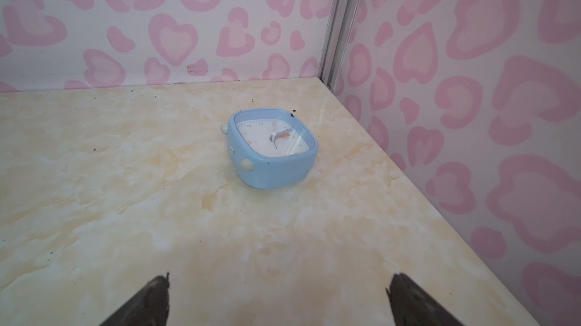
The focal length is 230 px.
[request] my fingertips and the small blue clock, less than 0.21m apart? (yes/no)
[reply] yes
